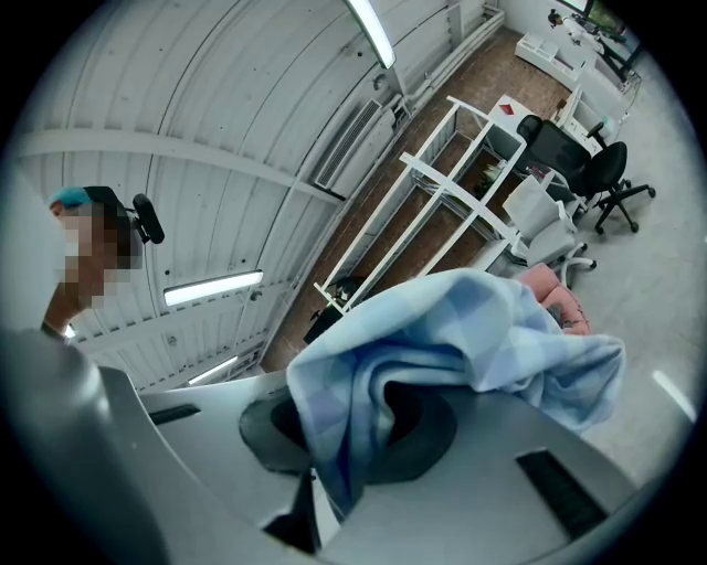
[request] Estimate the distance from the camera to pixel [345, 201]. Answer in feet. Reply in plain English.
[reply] It's 8.6 feet away.
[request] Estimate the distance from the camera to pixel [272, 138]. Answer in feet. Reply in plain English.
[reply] It's 4.3 feet away.
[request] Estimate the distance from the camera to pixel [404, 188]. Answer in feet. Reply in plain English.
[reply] It's 6.7 feet away.
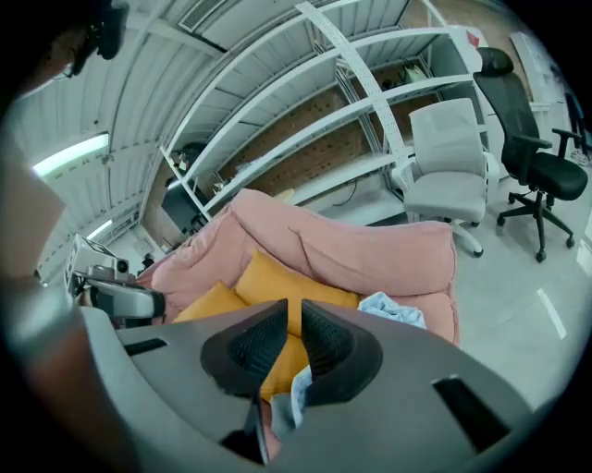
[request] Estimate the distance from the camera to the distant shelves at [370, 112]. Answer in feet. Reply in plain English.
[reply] It's 3.6 feet away.
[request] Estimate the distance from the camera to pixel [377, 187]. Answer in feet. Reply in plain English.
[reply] It's 5.0 feet away.
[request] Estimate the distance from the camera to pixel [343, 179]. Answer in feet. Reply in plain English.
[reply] It's 3.4 feet away.
